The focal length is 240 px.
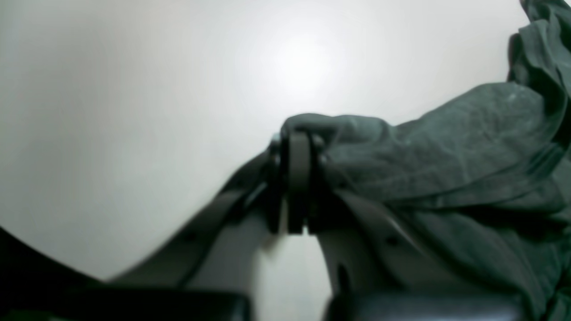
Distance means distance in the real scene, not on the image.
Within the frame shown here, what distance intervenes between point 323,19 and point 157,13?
10.6 cm

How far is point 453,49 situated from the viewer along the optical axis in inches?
7.80

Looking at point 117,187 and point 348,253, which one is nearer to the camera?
point 348,253

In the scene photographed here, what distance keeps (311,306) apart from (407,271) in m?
0.120

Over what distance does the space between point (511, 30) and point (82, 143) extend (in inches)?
13.62

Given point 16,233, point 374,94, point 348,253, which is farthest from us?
point 374,94

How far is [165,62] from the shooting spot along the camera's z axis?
139mm

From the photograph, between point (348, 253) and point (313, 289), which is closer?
point (348, 253)

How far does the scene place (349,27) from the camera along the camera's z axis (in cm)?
17.4

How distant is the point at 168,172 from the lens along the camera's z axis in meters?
0.135

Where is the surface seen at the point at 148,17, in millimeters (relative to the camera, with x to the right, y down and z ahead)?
(-82, -85, 139)

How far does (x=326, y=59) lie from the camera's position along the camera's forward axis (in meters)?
0.167

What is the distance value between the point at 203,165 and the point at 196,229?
0.268ft

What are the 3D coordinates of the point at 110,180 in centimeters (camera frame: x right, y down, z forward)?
(-9.4, 0.9, 12.6)

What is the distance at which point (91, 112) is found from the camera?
0.126 m

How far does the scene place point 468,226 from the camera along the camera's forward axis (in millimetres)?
169

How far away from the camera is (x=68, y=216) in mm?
120

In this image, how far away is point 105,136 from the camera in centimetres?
12.7

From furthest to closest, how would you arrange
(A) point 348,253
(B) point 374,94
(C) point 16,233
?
(B) point 374,94, (C) point 16,233, (A) point 348,253

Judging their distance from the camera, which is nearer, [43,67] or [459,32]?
[43,67]

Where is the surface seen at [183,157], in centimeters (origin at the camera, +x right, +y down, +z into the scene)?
(-6.1, -0.3, 13.8)

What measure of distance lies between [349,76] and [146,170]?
14.3 cm
